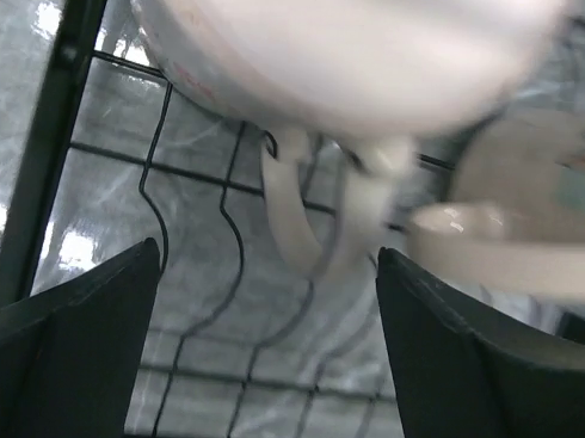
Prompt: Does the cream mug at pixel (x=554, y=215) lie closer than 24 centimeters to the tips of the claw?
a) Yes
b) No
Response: a) Yes

